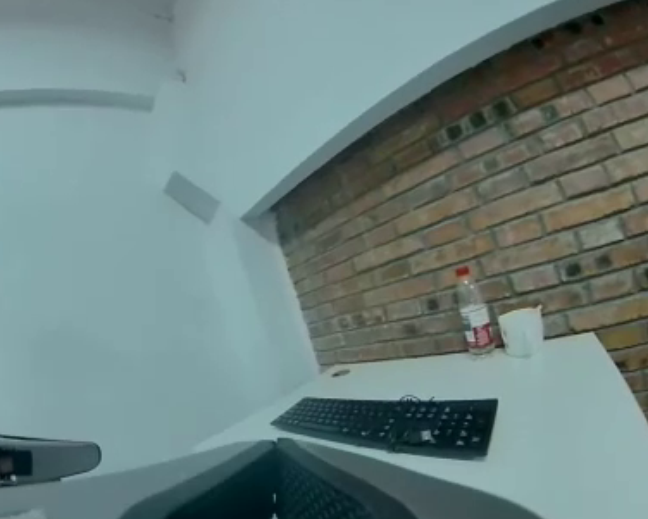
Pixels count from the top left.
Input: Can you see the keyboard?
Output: yes
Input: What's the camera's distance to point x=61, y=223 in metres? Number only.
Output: 0.621
